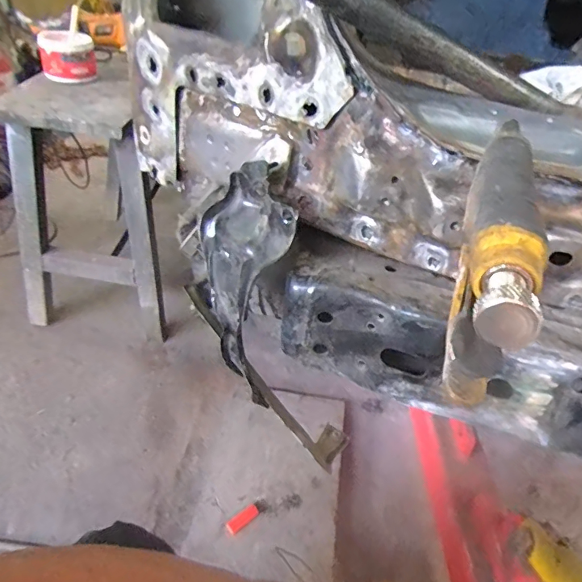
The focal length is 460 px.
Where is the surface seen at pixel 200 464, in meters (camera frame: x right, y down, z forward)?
(-0.201, 0.383, 1.002)

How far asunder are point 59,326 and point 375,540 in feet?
3.178

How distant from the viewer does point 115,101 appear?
967 millimetres

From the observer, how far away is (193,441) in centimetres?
104.2

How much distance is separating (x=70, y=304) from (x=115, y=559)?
1108 mm

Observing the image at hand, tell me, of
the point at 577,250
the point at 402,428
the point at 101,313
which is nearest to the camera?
the point at 577,250

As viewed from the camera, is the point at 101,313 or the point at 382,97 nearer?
the point at 382,97

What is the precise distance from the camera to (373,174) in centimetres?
35.3

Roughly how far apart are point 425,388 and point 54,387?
3.236 ft

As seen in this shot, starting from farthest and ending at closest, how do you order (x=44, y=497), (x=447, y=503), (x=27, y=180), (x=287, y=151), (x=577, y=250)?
(x=27, y=180)
(x=44, y=497)
(x=447, y=503)
(x=287, y=151)
(x=577, y=250)

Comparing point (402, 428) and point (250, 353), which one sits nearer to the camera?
point (402, 428)

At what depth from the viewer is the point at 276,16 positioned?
360 millimetres

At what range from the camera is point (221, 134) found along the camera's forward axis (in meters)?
0.436

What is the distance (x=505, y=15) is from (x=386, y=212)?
1153 millimetres

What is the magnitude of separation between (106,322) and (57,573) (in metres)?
0.991

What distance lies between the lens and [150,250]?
1.079m

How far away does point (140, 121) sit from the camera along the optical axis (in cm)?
49.0

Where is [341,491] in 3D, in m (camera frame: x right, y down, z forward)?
(0.106, 0.421, 0.949)

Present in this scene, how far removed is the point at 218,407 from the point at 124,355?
29.6 cm

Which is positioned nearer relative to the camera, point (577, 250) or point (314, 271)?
point (577, 250)

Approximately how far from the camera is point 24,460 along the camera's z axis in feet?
3.174

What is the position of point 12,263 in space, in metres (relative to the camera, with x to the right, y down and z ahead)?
(-0.856, -0.083, 1.414)

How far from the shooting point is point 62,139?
1.856 meters
